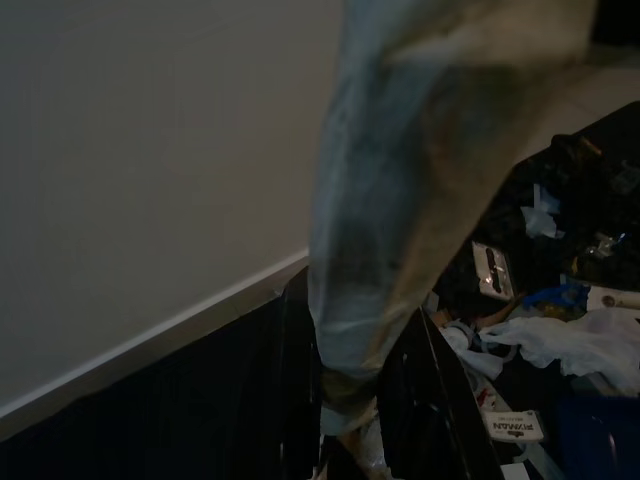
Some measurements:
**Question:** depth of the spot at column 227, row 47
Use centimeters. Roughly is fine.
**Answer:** 39cm

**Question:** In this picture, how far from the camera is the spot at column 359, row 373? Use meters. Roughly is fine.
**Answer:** 0.07m

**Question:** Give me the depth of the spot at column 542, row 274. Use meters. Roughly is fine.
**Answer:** 0.72m

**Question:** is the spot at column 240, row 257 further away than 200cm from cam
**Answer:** no

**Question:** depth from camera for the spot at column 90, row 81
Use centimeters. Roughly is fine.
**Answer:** 36cm

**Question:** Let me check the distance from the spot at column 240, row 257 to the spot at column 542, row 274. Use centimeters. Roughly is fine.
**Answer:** 54cm

